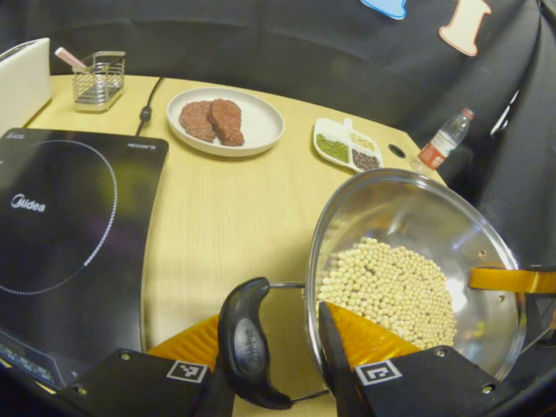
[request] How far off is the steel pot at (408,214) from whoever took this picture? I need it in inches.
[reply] about 10.0 inches
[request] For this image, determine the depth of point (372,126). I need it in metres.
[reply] about 0.687 metres
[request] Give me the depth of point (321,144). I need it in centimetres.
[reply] about 47.4 centimetres
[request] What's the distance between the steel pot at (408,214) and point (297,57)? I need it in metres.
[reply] about 0.521 metres
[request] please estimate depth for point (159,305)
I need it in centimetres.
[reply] about 21.5 centimetres
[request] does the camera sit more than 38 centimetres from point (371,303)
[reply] nope
